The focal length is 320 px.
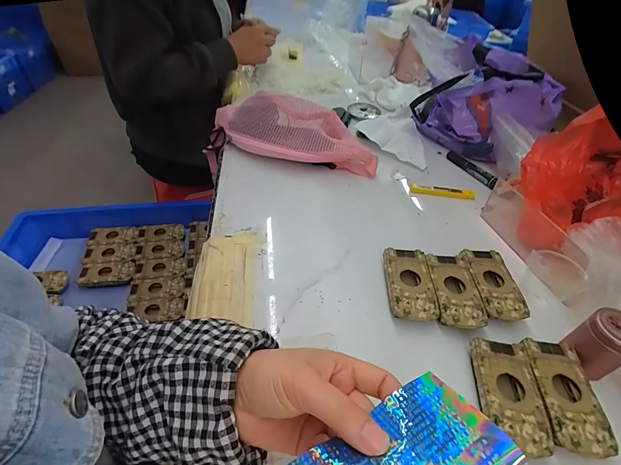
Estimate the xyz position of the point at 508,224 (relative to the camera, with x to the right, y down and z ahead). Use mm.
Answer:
(309, -13, 507)

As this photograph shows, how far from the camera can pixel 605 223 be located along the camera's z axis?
1.203 feet

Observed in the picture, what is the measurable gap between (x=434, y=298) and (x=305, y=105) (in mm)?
397

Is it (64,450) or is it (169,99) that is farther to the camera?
(169,99)

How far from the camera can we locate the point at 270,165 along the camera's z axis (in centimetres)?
55.5

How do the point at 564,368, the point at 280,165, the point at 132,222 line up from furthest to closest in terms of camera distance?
the point at 132,222 > the point at 280,165 > the point at 564,368

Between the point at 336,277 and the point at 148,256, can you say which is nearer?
the point at 336,277

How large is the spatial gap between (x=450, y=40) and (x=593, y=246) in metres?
0.506

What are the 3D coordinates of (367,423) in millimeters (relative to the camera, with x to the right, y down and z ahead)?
(32, 108, 183)

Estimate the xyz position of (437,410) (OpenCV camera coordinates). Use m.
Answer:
(0.076, 0.107, 0.194)

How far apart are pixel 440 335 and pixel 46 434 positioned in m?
0.339

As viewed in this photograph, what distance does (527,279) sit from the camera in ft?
1.263

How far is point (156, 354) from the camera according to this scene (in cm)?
23.4

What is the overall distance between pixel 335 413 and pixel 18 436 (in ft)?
0.541

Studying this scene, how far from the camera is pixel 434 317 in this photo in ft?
1.150

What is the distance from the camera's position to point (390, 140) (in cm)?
62.6

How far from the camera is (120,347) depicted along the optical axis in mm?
265

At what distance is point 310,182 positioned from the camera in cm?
55.0

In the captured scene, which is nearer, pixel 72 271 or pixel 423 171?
pixel 423 171

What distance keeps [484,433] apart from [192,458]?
17.7 centimetres

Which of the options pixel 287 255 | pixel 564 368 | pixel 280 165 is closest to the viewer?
pixel 564 368

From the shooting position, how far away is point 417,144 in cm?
63.0

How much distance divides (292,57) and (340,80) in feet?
0.635
